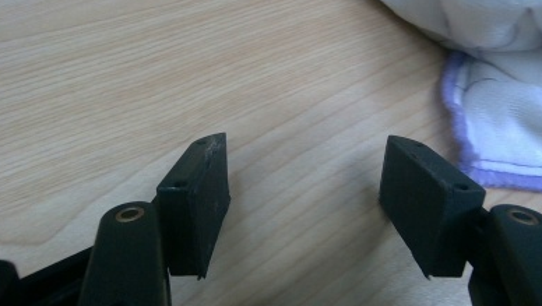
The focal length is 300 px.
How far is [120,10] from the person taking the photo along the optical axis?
152mm

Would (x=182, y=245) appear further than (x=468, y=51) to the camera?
No

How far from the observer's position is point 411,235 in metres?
0.077

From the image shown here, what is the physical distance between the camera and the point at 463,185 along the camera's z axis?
0.215ft

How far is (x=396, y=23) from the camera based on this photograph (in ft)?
0.478

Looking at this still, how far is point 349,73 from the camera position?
0.132 metres

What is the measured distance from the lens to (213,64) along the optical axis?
0.443ft

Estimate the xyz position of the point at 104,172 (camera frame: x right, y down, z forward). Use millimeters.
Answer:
(-61, 7, 113)

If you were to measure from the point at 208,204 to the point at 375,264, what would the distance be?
58 millimetres

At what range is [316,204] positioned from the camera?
10.6cm

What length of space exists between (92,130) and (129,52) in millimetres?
42

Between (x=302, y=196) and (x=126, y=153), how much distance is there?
68 mm

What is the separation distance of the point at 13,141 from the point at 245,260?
0.334 feet

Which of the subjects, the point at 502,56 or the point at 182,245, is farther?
the point at 502,56

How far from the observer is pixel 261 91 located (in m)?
0.128

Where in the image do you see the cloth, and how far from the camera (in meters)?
[511,85], 0.123 meters

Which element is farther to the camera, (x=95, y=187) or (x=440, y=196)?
(x=95, y=187)

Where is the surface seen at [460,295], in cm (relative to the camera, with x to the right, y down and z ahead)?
(5.8, 4.4, 9.2)
